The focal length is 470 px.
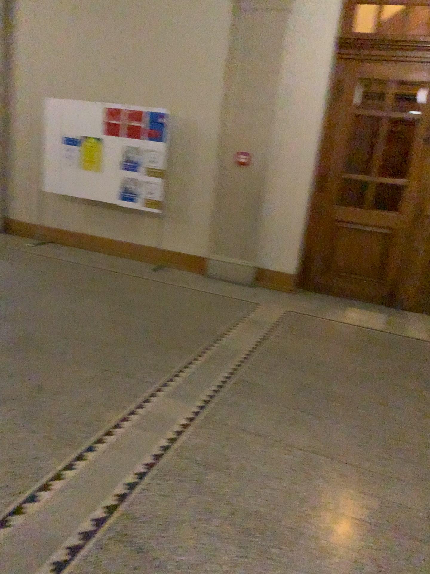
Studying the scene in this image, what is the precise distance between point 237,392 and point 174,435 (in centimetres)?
67

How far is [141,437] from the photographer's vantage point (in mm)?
2482

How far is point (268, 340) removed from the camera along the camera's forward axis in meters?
4.05

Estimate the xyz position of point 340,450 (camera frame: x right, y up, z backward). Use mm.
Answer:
(684, -920, -2570)

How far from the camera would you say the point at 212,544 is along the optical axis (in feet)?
5.99

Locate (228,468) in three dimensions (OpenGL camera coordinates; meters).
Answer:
(0.07, -0.91, -2.30)

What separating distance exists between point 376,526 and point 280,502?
41 centimetres

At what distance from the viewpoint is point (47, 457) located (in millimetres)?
2223

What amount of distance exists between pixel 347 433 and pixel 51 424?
5.44 feet

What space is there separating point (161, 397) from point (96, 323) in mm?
1294

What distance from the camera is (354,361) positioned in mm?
3869

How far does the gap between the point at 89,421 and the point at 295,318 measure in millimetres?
2666

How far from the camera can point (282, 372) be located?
11.4ft

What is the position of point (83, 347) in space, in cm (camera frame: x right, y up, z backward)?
(-96, -49, -347)

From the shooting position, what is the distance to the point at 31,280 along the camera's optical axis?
4.89 meters

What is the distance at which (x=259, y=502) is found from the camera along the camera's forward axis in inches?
82.2

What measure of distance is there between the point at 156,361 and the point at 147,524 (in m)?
1.57

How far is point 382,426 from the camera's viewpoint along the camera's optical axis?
2906 mm
